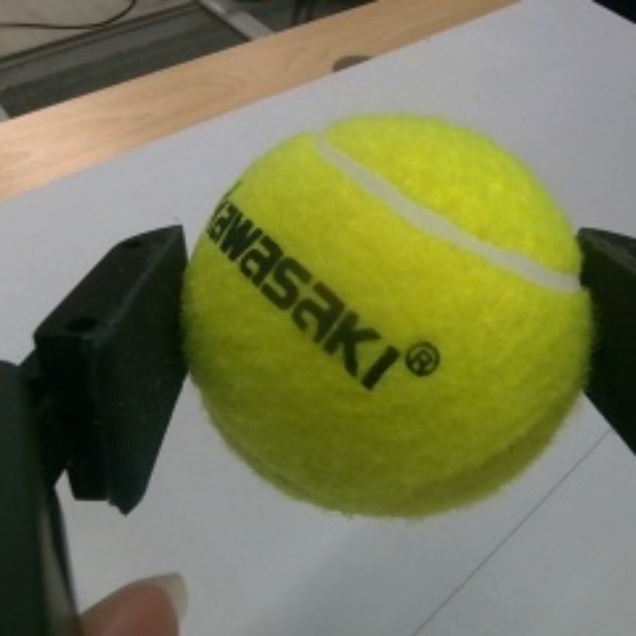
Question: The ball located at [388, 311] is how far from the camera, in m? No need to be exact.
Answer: ~0.08 m

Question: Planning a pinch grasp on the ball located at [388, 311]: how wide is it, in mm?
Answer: ~67 mm

